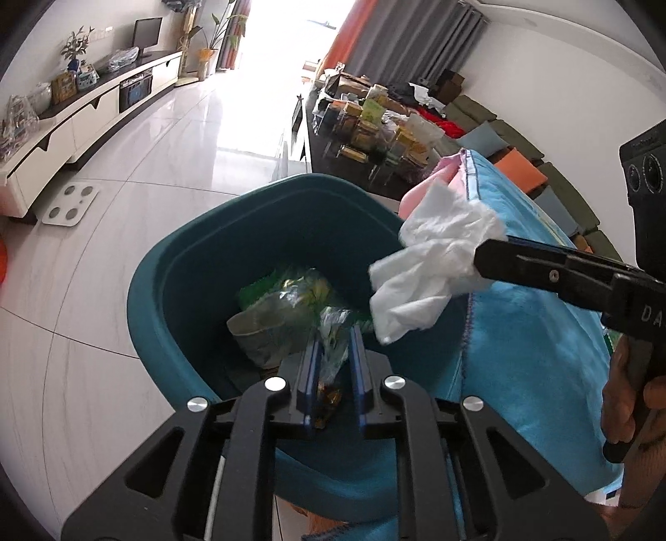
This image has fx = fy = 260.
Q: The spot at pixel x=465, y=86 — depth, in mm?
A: 2472mm
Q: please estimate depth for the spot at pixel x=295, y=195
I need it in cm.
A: 18cm
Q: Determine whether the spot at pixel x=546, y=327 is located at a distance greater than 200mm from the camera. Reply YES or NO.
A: NO
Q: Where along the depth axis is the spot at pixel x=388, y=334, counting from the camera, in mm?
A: 118mm
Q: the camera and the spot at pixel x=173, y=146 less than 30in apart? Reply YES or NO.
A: NO
